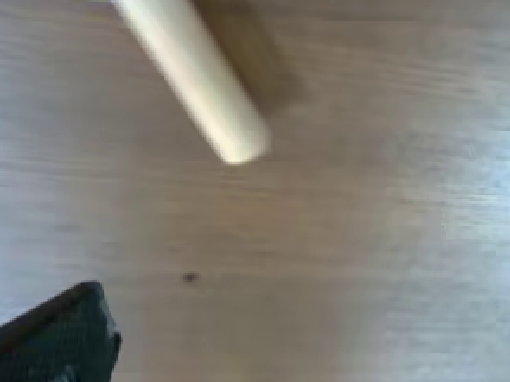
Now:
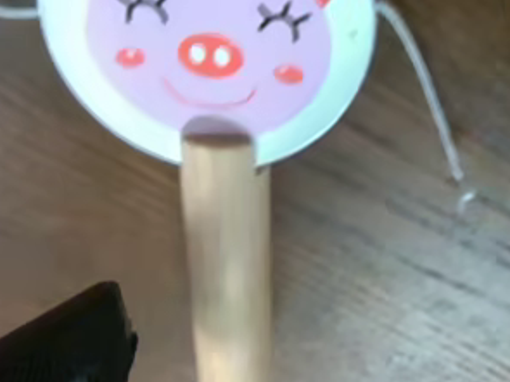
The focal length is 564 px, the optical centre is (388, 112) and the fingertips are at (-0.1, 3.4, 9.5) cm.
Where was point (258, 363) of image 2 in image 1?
[247, 121]
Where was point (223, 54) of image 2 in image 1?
out of view
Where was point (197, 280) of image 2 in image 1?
[169, 75]
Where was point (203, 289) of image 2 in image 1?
[174, 79]
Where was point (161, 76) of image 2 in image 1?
out of view
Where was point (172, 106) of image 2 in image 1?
out of view
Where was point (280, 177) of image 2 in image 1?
out of view
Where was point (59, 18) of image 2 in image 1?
out of view
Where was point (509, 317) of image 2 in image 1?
[430, 29]
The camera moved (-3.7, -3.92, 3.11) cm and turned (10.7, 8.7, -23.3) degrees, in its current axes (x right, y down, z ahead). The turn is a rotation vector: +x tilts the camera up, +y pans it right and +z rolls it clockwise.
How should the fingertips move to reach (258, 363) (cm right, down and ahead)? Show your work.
Same point in image 1: (247, 121)
Lens distortion: small
Without the rotation = (247, 121) rotated by (-10.7, -8.7, 23.3) degrees = (138, 149)
Shift in y = 149 − 363 = -214 px
Pixels from centre = 149 − 112 = 37 px
Depth = (focal length × move down − pixels from centre × move ahead) ÷ shift = (564 × (-3.92) − 37 × 3.11) ÷ (-214) = (-2210.88 − 115.07) ÷ (-214) = -2325.95 ÷ (-214) = 10.9 cm
Right of the camera = (x − centre x) × depth ÷ focal length = (258 − 388) × 10.9 ÷ 564 = -2.5 cm
Down from the camera = (y − centre y) × depth ÷ focal length = (363 − 112) × 10.9 ÷ 564 = 4.9 cm
Offset = (right, down, depth) − fingertips = (-2.5, 4.9, 10.9) − (-0.1, 3.4, 9.5) = (-2.4, 1.5, 1.4) cm
Between the fingers? no
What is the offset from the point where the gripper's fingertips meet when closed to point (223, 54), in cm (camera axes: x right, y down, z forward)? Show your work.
Same point in image 1: out of view, so can't triangulate
Estimated depth ≈ 8.5 cm
Right of the camera = (x − centre x) × depth ÷ focal length = (223 − 388) × 8.5 ÷ 564 = -2.5 cm
Down from the camera = (y − centre y) × depth ÷ focal length = (54 − 112) × 8.5 ÷ 564 = -0.9 cm
Offset = (right, down, depth) − fingertips = (-2.5, -0.9, 8.5) − (-0.1, 3.4, 9.5) = (-2.4, -4.3, -1.0) cm
Between the fingers? no
